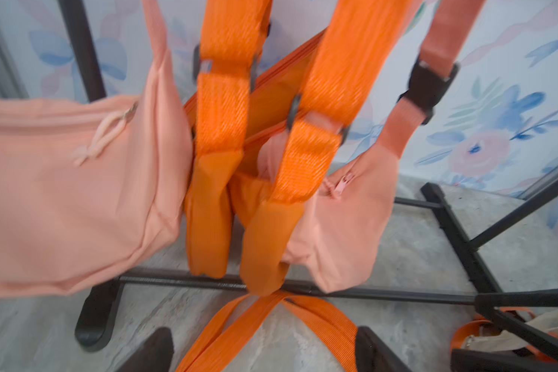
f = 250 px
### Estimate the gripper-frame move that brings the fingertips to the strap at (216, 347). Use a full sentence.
In the tool frame, the strap at (216, 347) is offset from the fingertips by 2.1 inches to the left, 6.8 inches down and 4.3 inches forward.

